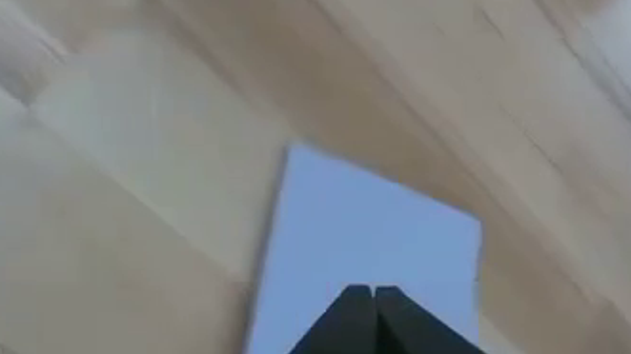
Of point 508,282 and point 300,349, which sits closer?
point 300,349

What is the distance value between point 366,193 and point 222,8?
6.6cm

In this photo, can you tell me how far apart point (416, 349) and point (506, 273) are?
0.469 ft

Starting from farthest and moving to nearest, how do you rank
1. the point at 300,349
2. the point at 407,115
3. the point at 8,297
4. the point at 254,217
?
1. the point at 407,115
2. the point at 254,217
3. the point at 8,297
4. the point at 300,349

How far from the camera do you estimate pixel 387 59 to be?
195 mm

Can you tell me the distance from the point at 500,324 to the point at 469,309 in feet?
0.051

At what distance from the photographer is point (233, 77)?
0.166m

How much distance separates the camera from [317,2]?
0.184 m

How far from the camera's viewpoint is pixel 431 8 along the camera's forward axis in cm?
20.8

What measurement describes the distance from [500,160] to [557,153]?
32 mm

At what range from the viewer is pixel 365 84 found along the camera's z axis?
0.189 meters

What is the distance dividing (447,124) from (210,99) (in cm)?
8.3

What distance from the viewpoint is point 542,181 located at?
22.6 cm

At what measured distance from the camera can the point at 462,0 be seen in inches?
8.50

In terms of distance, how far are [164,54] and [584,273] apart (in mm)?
173

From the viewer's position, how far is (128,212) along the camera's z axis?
147 mm

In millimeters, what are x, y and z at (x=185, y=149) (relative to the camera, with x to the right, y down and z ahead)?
(-33, -7, 156)

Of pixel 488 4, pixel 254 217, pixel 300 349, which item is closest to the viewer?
pixel 300 349

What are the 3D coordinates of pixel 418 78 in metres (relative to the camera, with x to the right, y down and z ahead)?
(0.033, -0.031, 0.201)

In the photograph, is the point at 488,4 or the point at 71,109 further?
the point at 488,4

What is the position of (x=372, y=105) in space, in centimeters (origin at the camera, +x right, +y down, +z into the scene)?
(1.7, -2.2, 19.0)

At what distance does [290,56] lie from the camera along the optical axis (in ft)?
0.579
